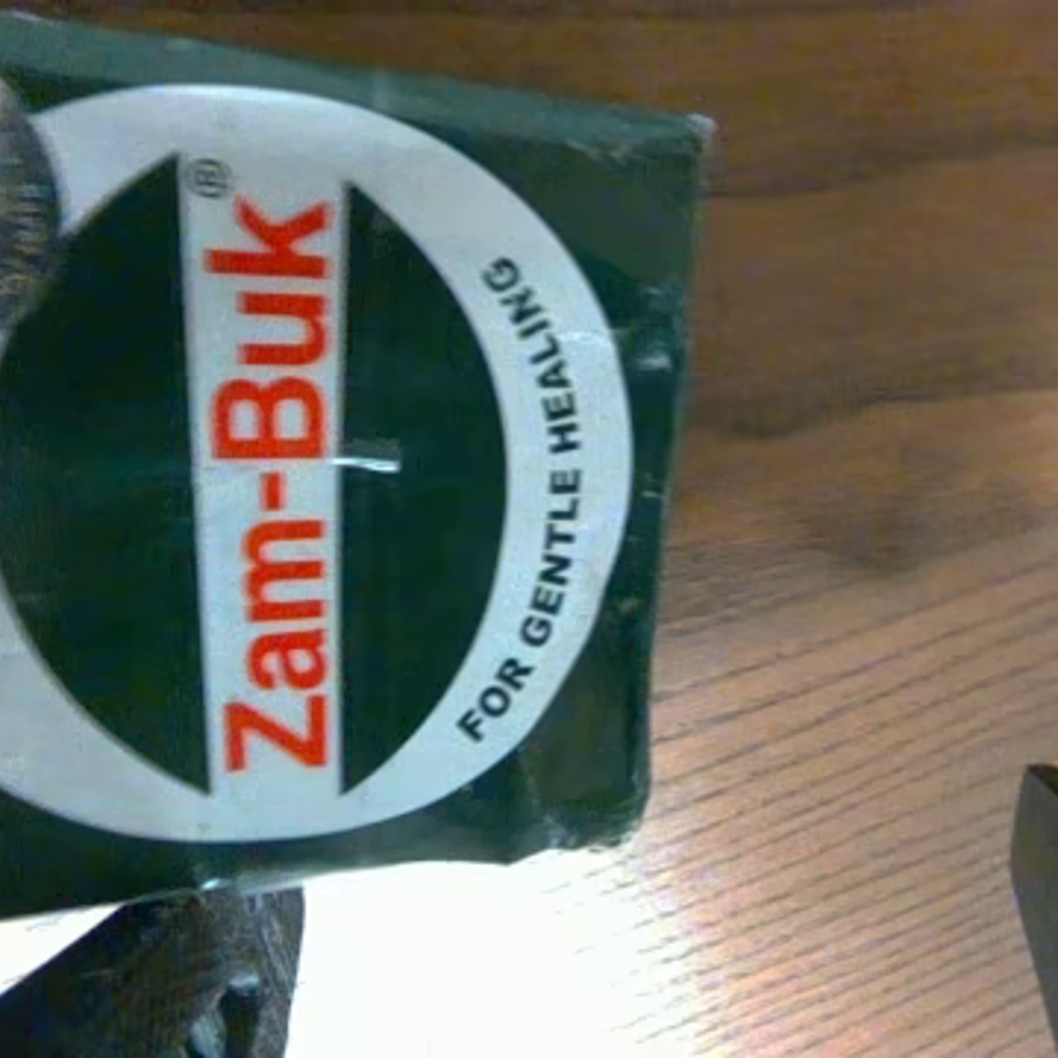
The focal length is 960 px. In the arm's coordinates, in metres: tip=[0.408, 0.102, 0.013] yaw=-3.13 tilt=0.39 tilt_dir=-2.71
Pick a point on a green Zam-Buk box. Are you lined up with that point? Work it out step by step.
Green Zam-Buk box: pixel (201, 321)
Spot straight below the gripper: (562, 770)
Gap right in the picture ~ -0.032 m
Gap up in the picture ~ 0.054 m
Picture right, in the arm's axes = (cos(yaw), sin(yaw)) = (cos(-3.13), sin(-3.13)) = (-1.000, -0.012)
Picture up, in the arm's axes = (-sin(yaw), cos(yaw)) = (0.012, -1.000)
Move = gap right * picture right + gap up * picture up = -0.032 * (-1.000, -0.012) + 0.054 * (0.012, -1.000) = (0.033, -0.054) m
New position = tip + move = (0.408, 0.102) + (0.033, -0.054) = (0.441, 0.048) m
Distance to move = sqrt(0.033**2 + (-0.054)**2) = 0.063 m
Lined up (within 0.02 m)? 0.063 >= 0.02, so no
